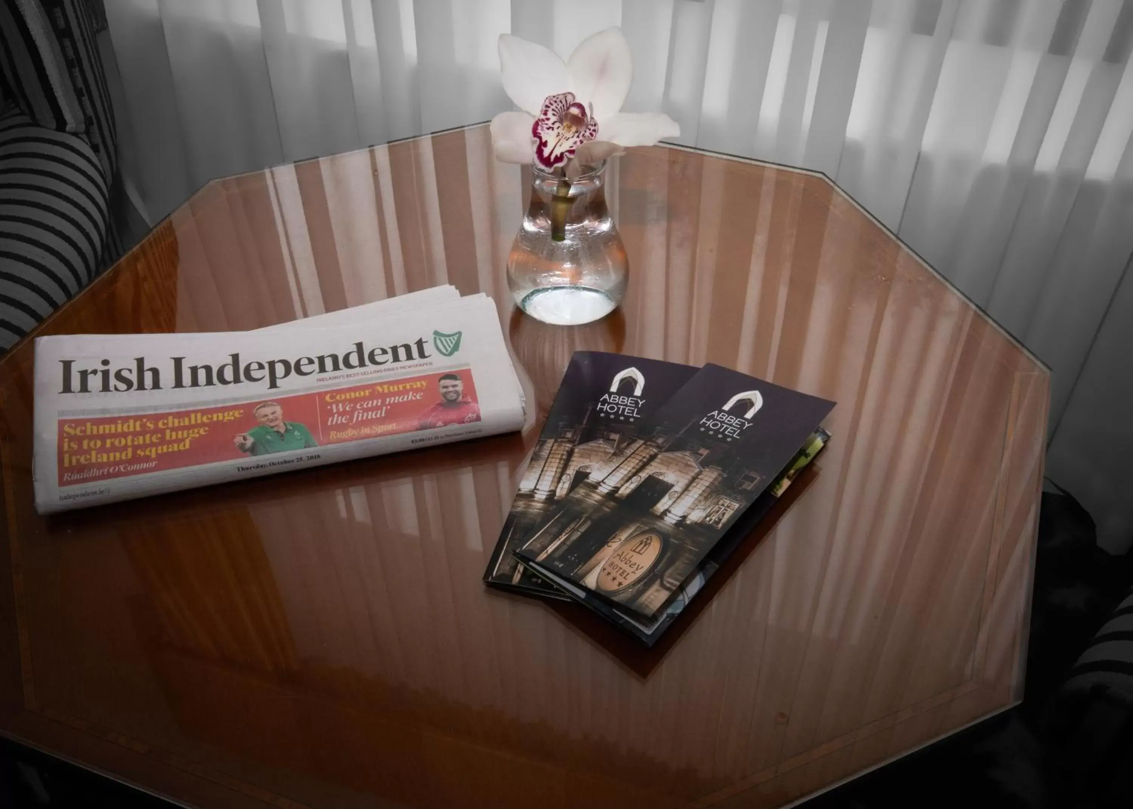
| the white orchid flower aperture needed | 0.116 metres |
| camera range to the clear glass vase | 0.967 metres |
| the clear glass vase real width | 0.074 metres |
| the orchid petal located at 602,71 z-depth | 0.968 metres |
